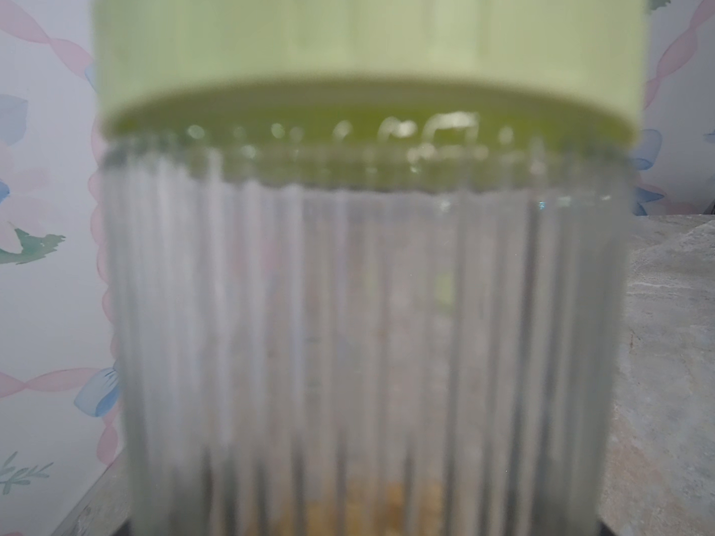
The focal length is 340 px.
**In three-dimensional space, how far apart are pixel (67,370) and pixel (614,445)? No need to be exact.**
63 centimeters.

**Distance from pixel (21,238) to pixel (708,451)? No need to be exact.**
73 centimeters.

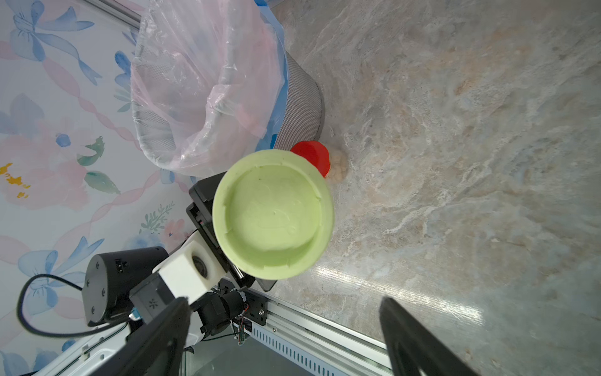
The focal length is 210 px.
**In three-dimensional space, how far apart are the lid located at (273,221) and pixel (228,93)? No need to be exact.**
16 centimeters.

**Distance from pixel (391,104) to pixel (489,298)? No need to be exact.**
33 centimeters.

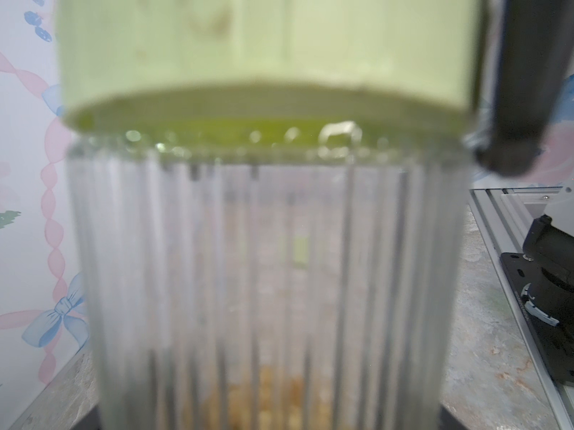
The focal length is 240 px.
**In three-dimensional space, how far apart are pixel (505,260) and pixel (365,296)? No need to be exact.**
48 centimeters.

**Distance from pixel (46,154) to pixel (42,373)? No need to be exact.**
38 centimeters.

